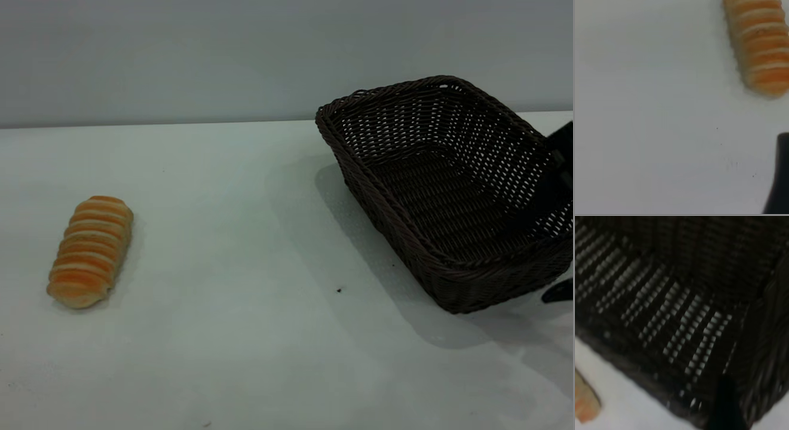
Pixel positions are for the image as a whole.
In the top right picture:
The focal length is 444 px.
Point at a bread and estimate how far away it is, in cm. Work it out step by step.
Location: (761, 33)
Opposite edges: (730, 44), (787, 27)
Apparent size = √((787 − 730)² + (44 − 27)²) = 59 px
Physical size ≈ 6.8 cm
Depth = focal length × physical size ÷ apparent size = 444 × 6.8 ÷ 59 = 51.2 cm
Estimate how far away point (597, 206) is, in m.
0.428
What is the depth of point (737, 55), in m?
0.501
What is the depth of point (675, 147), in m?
0.456
